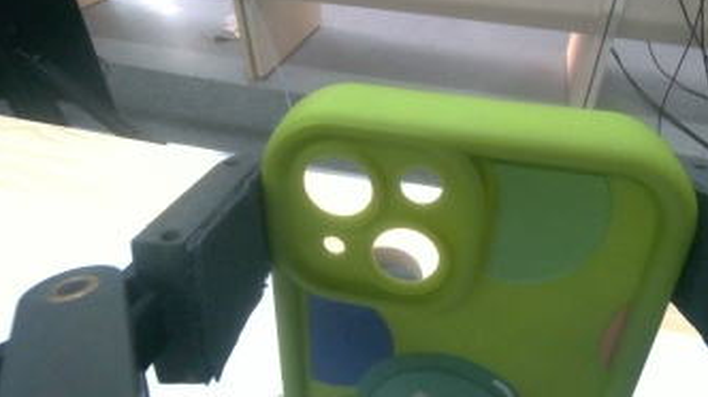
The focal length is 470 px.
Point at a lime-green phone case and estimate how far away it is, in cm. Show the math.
Location: (478, 276)
Endpoints: (271, 241), (689, 241)
Size in pixels = 689 - 271 = 418 px
True size ~ 7.6 cm
Distance = focal length * true size / size in pixels = 470 * 7.6 / 418 = 8.5 cm
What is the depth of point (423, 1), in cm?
146.8
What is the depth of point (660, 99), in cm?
164.0
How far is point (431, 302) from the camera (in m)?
0.089
